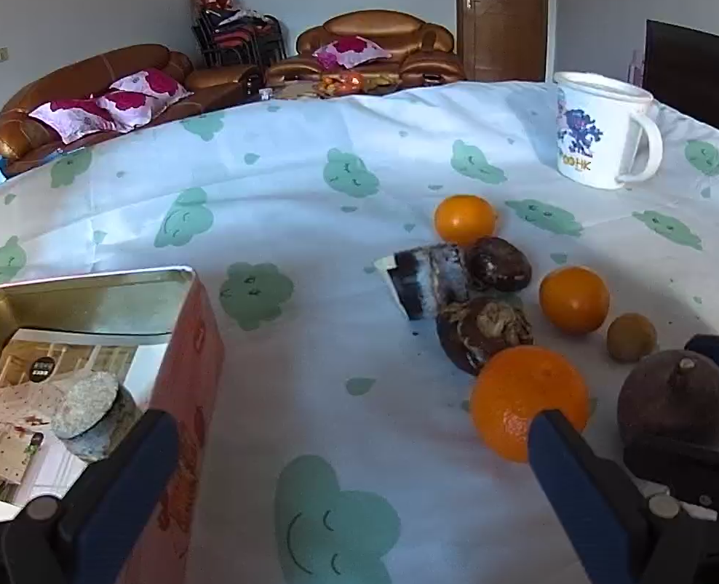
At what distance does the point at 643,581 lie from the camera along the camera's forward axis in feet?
0.15

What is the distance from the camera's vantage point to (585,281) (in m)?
0.21

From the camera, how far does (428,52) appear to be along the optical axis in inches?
126.92

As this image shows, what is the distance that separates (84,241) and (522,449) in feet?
1.13

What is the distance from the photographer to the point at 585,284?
20.5cm

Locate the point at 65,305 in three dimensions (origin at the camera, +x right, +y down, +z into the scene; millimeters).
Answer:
(-164, 8, 210)

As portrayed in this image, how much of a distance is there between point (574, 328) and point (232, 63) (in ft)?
13.28

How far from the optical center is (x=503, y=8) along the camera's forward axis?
11.136 ft

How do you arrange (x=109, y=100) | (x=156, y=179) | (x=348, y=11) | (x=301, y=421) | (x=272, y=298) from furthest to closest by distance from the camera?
(x=348, y=11)
(x=109, y=100)
(x=156, y=179)
(x=272, y=298)
(x=301, y=421)

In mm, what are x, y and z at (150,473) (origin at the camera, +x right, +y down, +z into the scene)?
(-48, 42, 88)

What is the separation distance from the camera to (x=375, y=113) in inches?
16.03

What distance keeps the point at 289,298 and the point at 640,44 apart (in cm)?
268.7

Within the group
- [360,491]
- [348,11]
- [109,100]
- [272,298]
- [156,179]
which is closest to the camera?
[360,491]

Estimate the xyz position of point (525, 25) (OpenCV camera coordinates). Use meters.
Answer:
(1.586, -2.514, 3.455)

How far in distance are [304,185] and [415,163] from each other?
0.11 metres

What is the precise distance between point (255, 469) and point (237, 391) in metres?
0.04

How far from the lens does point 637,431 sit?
0.444 feet

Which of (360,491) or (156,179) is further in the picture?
(156,179)

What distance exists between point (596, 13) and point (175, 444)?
3.54 m

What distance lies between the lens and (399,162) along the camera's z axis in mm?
395

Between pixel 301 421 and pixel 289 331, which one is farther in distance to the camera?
pixel 289 331

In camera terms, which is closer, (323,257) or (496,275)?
(496,275)

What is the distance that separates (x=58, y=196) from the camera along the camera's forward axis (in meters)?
0.32
